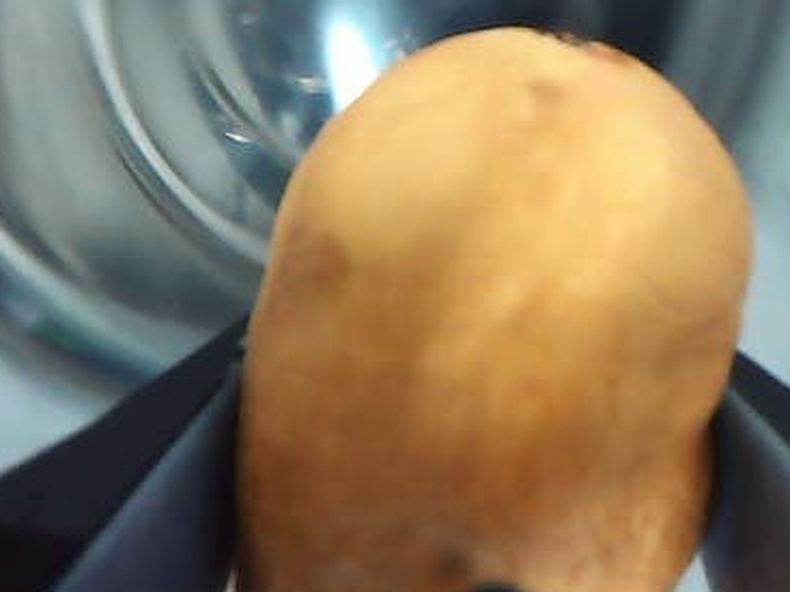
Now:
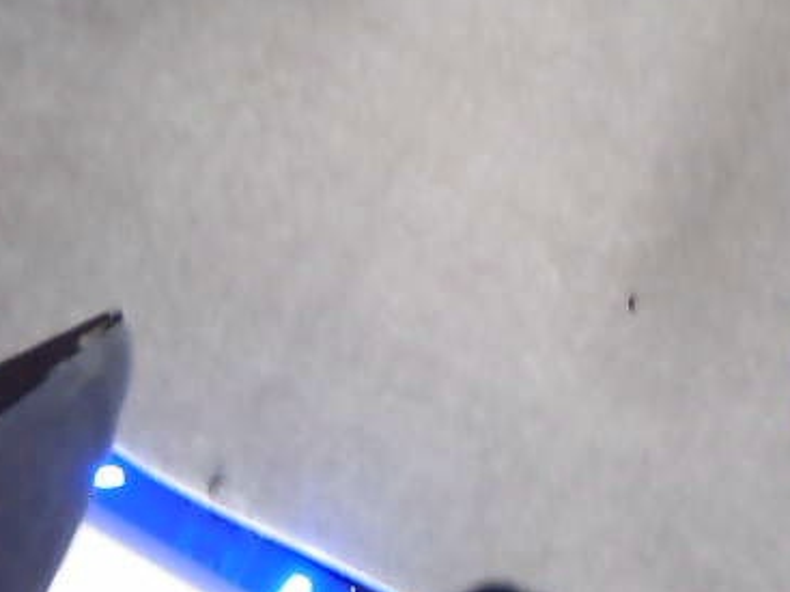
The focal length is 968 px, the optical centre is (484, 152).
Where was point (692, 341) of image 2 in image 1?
out of view
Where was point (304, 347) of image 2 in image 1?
out of view
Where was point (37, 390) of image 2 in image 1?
on the gripper
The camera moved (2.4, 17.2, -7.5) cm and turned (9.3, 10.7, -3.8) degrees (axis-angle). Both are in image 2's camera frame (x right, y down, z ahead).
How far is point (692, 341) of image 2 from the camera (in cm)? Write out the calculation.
Match in image 1: out of view, so can't triangulate
Estimated depth: about 36.0 cm
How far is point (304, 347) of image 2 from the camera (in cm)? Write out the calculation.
Match in image 1: out of view, so can't triangulate
Estimated depth: about 36.4 cm
